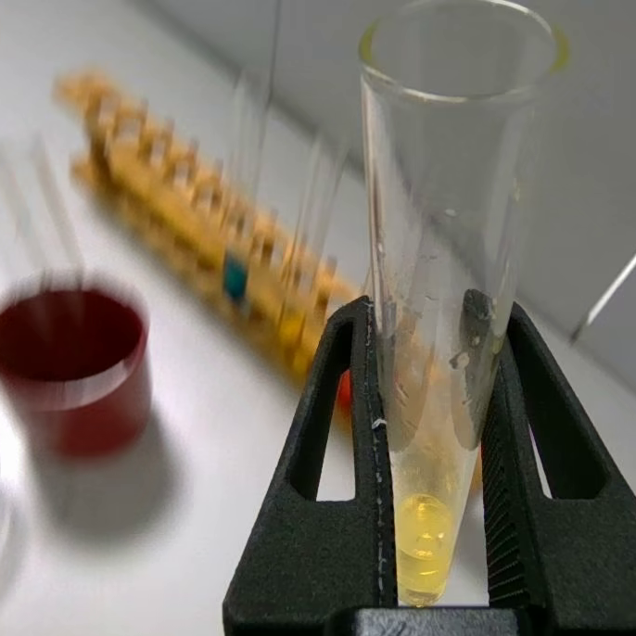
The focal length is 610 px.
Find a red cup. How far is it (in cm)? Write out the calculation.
Position in the image: (64, 330)
Edge pixels: (59, 278), (69, 457)
Span in the image = √((69 - 59)² + (457 - 278)²) = 179 px
True span ≈ 10.5 cm
Depth = focal length · true span / span in the image = 610 · 10.5 / 179 = 35.8 cm
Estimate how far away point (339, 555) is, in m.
0.084
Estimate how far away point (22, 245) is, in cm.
44.7
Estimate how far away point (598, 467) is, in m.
0.096
